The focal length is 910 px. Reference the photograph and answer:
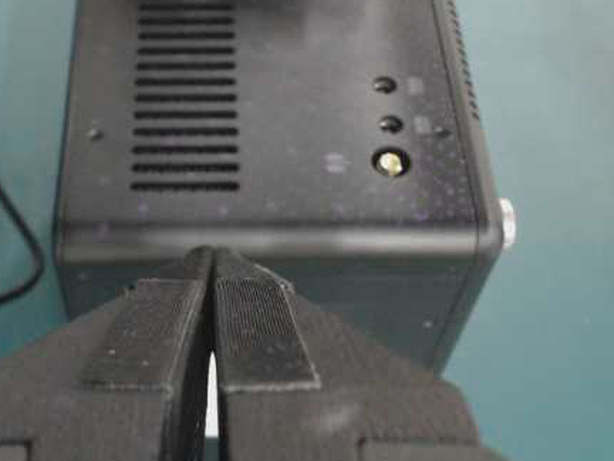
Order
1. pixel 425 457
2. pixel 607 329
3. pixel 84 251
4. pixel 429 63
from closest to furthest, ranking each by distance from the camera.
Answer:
pixel 425 457, pixel 84 251, pixel 429 63, pixel 607 329

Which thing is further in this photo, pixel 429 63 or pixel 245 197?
pixel 429 63

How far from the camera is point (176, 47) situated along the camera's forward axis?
26.5 centimetres

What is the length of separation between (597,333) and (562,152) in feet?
0.365

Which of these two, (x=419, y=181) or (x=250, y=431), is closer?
(x=250, y=431)

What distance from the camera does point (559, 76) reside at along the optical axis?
54.2cm

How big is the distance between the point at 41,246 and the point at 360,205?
246 millimetres

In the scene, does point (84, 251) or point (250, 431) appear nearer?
point (250, 431)

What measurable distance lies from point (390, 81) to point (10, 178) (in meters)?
0.264

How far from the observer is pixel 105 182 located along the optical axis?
0.237 metres

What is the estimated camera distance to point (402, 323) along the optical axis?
26.8 centimetres

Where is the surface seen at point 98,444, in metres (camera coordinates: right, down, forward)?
(-0.019, 0.019, 0.079)

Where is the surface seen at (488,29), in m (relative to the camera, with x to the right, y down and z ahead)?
(0.109, -0.122, 0.558)

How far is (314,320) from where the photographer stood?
4.38 inches

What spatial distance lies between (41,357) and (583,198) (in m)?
0.435

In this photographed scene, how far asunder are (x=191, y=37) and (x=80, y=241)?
0.076 metres

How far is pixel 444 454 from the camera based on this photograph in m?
0.079

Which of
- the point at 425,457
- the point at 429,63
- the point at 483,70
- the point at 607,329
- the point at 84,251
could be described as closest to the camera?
the point at 425,457

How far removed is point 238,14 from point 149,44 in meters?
0.029

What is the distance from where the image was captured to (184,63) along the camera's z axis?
0.859ft

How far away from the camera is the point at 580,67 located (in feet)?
1.799

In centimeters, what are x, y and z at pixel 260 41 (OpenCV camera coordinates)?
(-1.4, -5.6, 26.8)

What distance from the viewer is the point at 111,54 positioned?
0.856 ft
